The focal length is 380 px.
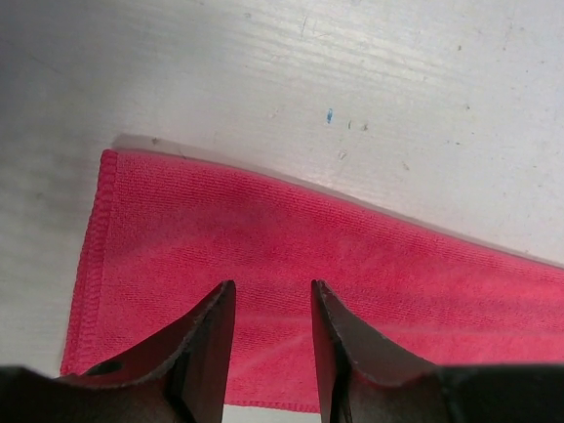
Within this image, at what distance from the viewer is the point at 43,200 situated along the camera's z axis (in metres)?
0.169

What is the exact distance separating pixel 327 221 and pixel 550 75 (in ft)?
0.435

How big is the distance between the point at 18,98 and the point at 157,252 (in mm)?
81

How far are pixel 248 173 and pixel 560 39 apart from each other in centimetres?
16.1

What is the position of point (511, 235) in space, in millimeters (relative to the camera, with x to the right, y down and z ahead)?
(133, 14, 214)

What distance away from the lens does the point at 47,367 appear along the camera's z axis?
20.0 cm

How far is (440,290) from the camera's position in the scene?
0.212 m

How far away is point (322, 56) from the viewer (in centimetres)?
16.4

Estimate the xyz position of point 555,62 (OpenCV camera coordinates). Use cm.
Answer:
(13.3, -7.2, 18.0)

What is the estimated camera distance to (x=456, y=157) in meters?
0.191

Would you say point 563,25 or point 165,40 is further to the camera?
point 563,25

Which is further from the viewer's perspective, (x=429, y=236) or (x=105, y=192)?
(x=429, y=236)

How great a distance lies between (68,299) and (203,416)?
5.25 inches

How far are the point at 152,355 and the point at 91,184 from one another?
0.376 feet

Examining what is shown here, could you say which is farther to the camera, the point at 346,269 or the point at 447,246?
the point at 447,246

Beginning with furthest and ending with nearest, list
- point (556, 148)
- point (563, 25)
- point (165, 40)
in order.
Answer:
point (556, 148) → point (563, 25) → point (165, 40)

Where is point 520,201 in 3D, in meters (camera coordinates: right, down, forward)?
(0.133, -0.005, 0.207)

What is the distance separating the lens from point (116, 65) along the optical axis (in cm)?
15.4

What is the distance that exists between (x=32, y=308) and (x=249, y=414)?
0.137 metres

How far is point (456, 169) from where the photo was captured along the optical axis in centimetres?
19.3

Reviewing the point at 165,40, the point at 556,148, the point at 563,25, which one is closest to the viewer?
the point at 165,40

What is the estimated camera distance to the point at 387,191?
192 millimetres

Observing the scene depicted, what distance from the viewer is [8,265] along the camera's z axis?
177 millimetres
